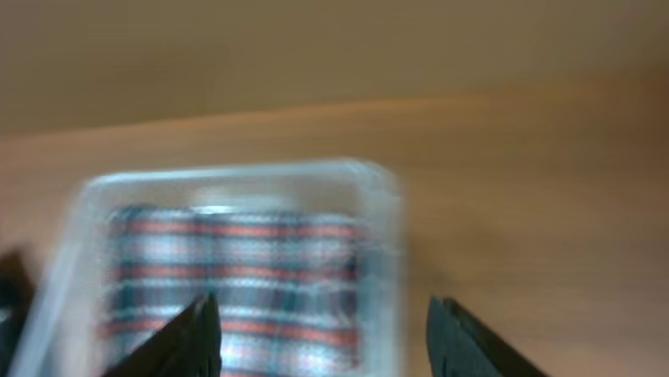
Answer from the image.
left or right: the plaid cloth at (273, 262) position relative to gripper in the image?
left
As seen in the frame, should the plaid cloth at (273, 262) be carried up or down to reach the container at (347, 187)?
up
